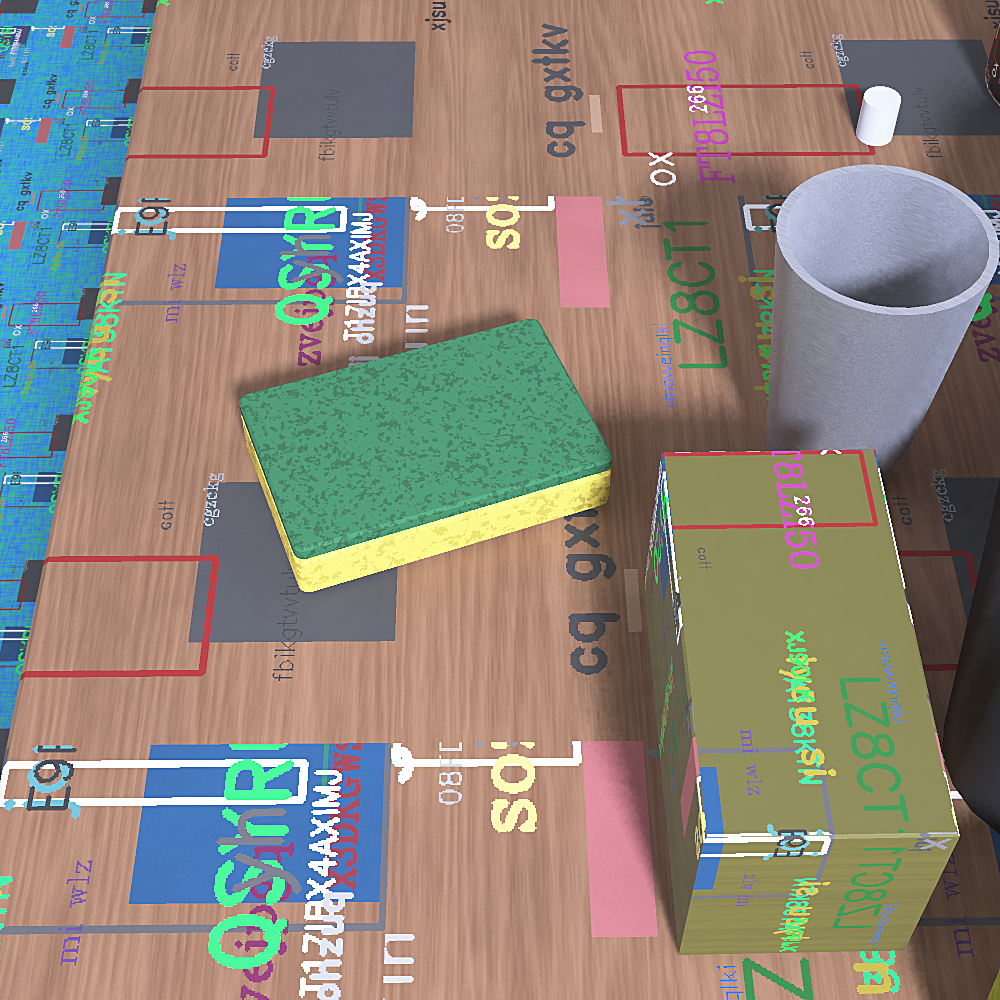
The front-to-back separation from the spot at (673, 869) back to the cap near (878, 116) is twenty centimetres.
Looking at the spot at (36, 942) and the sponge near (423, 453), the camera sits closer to the spot at (36, 942).
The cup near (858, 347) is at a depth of forty-nine centimetres.
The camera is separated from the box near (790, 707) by forty-two centimetres.
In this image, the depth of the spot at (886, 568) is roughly forty-five centimetres.
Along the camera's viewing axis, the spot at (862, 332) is forty-eight centimetres out.
